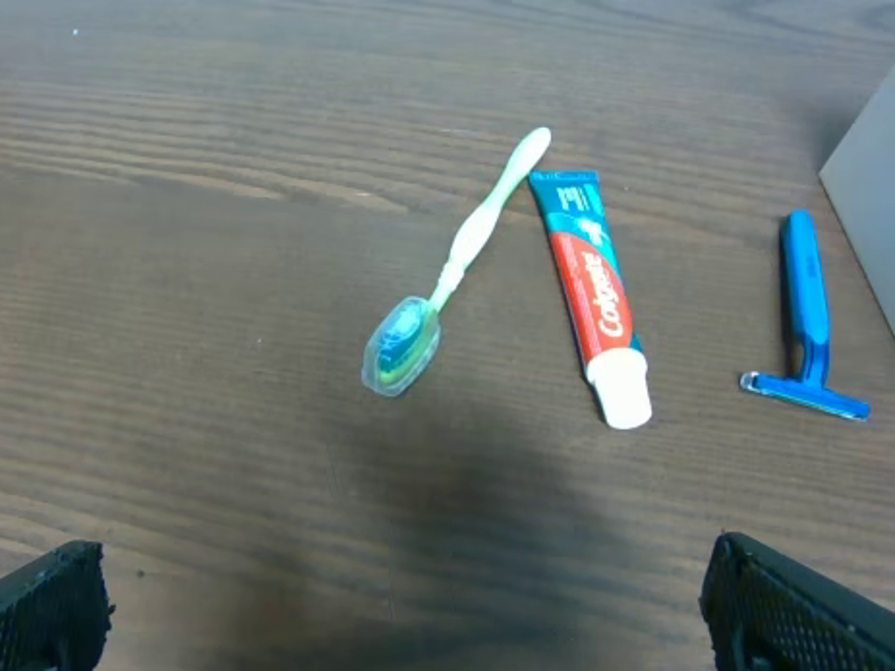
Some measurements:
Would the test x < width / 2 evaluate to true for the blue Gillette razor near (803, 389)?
no

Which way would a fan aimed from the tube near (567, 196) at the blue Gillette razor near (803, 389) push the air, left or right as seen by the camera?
right

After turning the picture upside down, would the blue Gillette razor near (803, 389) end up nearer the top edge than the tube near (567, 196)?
yes

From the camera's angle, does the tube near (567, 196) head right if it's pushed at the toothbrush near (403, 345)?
no

